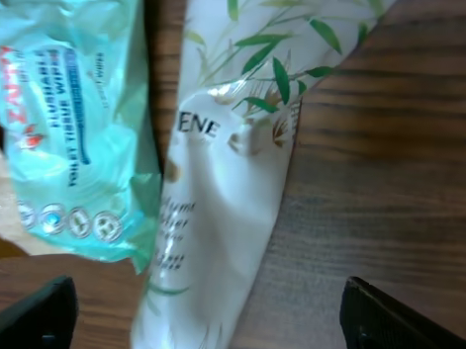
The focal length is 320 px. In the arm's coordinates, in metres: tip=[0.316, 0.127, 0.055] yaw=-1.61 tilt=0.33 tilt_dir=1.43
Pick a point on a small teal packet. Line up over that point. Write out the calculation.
Small teal packet: at (62, 45)
Where the gripper would land: (252, 202)
Error right in the image: about -0.078 m
Error up in the image: about 0.067 m
Image right, in the arm's axes = (cos(yaw), sin(yaw)) = (cos(-1.61), sin(-1.61)) = (-0.039, -0.999)
Image up, in the arm's axes = (-sin(yaw), cos(yaw)) = (0.999, -0.039)
Move = error right * image right + error up * image up = -0.078 * (-0.039, -0.999) + 0.067 * (0.999, -0.039) = (0.070, 0.075) m
New position = tip + move = (0.316, 0.127) + (0.070, 0.075) = (0.386, 0.202) m
Distance to move = sqrt(0.070^2 + 0.075^2) = 0.103 m
Already lined up (within 0.02 m)? 0.103 >= 0.02, so no
